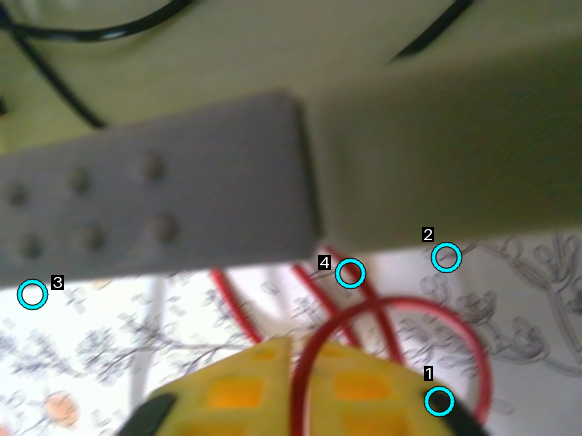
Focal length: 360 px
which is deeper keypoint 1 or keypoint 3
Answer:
That's keypoint 3.
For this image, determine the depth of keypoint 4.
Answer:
Roughly 10.8 cm.
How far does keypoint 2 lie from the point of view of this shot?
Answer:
The depth is 10.0 cm.
